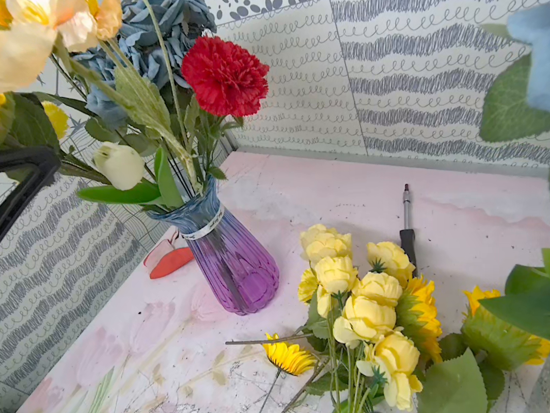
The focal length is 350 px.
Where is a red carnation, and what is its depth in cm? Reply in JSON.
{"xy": [224, 72], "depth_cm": 27.8}
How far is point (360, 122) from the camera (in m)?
0.630
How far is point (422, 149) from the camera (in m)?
0.594
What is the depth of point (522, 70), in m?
0.134
